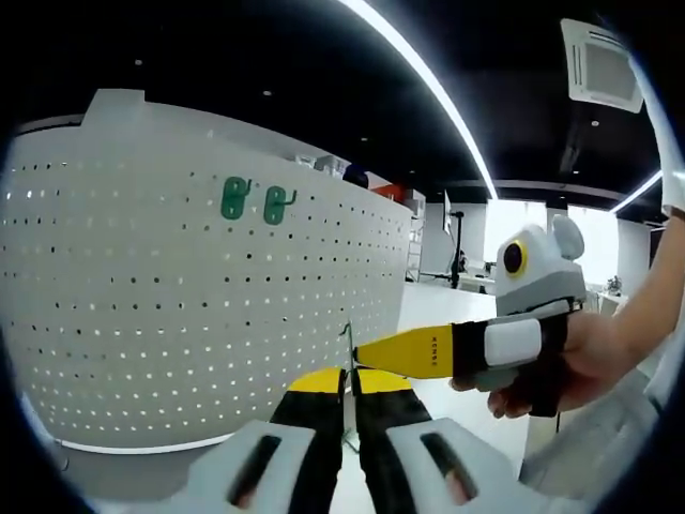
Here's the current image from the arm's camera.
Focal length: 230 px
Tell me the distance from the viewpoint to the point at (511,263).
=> approximately 5.5in
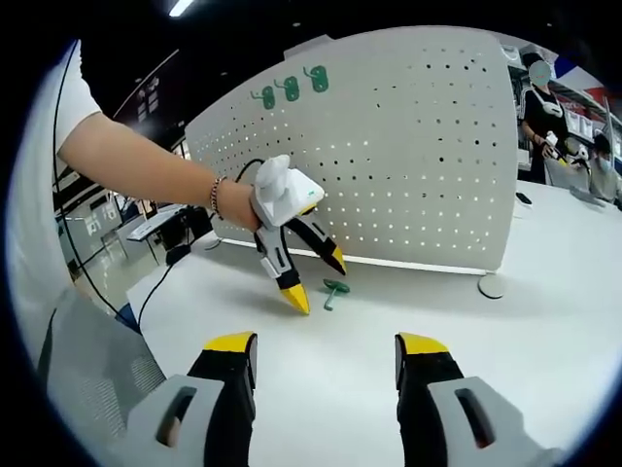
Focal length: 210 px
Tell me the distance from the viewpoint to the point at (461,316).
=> approximately 8.3in
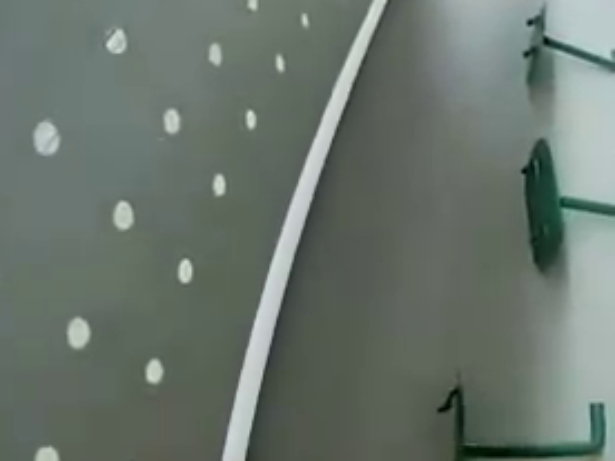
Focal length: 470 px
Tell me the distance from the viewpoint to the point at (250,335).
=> approximately 5.8in
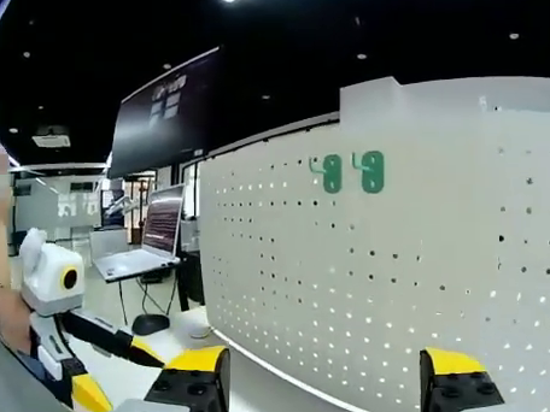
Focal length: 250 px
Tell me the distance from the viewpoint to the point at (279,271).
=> approximately 13.8in
